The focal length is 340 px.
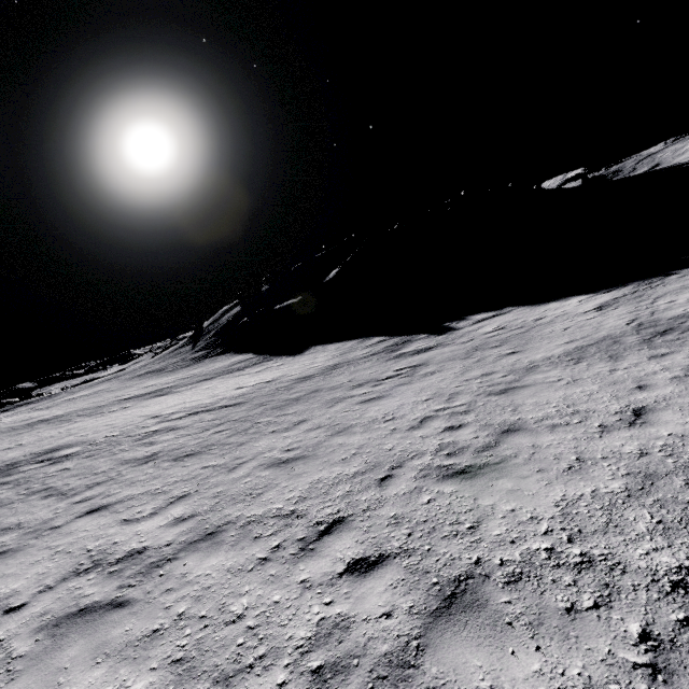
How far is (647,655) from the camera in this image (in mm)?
2617

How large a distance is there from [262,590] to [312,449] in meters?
4.21

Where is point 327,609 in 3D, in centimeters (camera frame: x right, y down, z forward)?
(-18, 286, 372)

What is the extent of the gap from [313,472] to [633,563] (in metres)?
5.16

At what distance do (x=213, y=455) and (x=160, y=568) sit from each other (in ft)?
15.3

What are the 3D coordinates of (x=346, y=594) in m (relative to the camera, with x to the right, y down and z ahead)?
(0.02, 2.80, 3.86)

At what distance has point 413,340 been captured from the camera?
68.6 ft

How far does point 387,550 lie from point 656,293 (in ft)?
55.5

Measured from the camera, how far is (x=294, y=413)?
12078mm

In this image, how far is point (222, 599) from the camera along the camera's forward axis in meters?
4.25

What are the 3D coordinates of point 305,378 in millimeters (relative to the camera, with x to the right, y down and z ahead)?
(-2112, 1823, 18516)

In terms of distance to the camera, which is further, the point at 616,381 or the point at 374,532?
the point at 616,381

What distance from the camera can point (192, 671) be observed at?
3.39 m

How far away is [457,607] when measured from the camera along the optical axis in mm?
3373

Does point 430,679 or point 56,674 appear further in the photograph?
point 56,674

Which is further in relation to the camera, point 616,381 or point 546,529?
point 616,381

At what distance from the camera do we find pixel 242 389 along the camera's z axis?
65.8 feet

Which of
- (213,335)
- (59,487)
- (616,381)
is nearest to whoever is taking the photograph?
(616,381)

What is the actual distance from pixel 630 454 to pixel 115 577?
7.94m

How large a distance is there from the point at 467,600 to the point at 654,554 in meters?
1.90

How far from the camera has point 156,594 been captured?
4621 mm

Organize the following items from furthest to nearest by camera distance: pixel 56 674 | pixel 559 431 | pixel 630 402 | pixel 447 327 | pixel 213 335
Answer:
1. pixel 213 335
2. pixel 447 327
3. pixel 630 402
4. pixel 559 431
5. pixel 56 674

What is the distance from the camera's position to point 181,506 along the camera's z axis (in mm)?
7066
